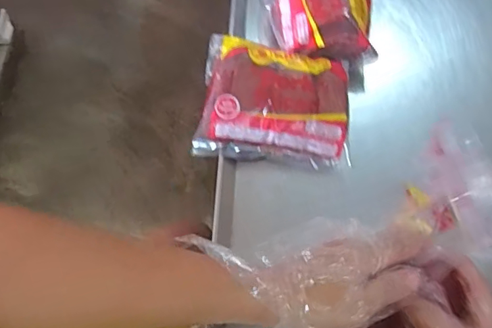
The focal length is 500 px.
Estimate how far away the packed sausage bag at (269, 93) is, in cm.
46.0
